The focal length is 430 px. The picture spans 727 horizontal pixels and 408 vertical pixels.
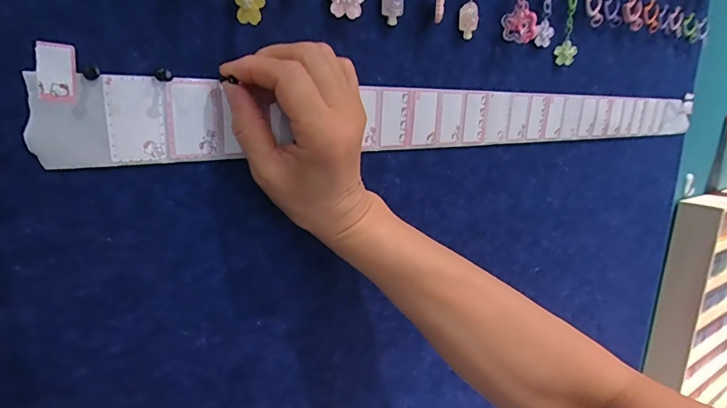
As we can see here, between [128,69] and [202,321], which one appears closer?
[128,69]

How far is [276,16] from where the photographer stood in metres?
0.290

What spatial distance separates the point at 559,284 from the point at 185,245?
1.573 feet

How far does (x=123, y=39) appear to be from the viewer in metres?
0.245

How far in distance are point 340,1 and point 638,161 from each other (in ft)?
1.763

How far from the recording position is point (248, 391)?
342 millimetres

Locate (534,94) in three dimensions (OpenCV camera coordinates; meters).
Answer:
(0.179, -0.115, 0.451)

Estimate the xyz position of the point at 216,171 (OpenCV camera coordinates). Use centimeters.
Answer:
(-9.8, -2.2, 28.9)

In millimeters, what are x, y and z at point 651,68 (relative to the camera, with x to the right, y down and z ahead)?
(396, -187, 593)

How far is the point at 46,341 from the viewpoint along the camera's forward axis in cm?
25.4

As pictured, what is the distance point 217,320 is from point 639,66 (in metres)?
0.606

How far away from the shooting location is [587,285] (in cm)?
63.0

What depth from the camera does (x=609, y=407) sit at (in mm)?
279

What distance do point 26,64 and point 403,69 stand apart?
251 millimetres

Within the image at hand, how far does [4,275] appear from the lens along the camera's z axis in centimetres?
23.5

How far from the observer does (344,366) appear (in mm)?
392

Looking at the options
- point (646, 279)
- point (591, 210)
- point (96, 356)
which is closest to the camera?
point (96, 356)

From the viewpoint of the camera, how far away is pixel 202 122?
277 millimetres

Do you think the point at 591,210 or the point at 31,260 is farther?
the point at 591,210

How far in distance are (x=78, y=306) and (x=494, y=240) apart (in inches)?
15.26

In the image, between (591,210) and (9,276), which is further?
(591,210)

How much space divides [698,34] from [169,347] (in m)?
0.781

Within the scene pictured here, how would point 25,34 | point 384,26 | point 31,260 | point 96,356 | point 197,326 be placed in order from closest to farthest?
1. point 25,34
2. point 31,260
3. point 96,356
4. point 197,326
5. point 384,26
